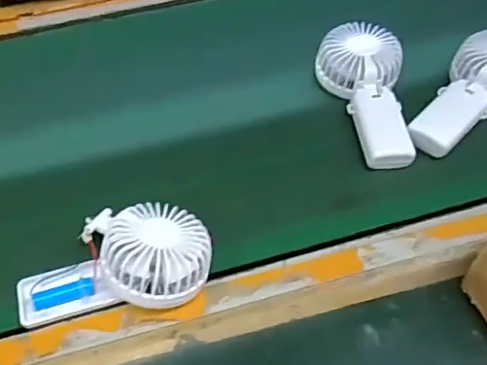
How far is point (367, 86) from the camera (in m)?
0.55
